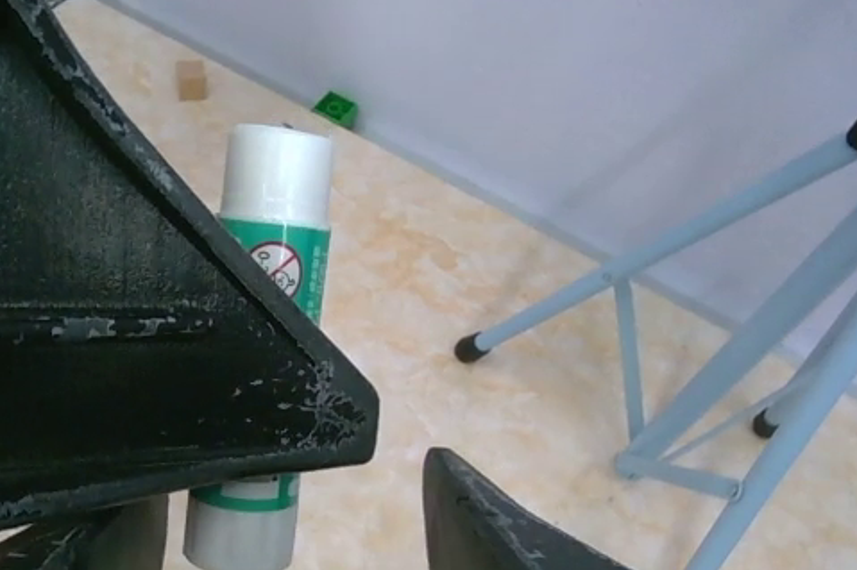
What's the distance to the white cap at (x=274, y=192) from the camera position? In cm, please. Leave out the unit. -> 12.1
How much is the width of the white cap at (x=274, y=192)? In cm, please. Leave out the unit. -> 1.7
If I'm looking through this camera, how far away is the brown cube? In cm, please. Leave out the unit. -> 69.9
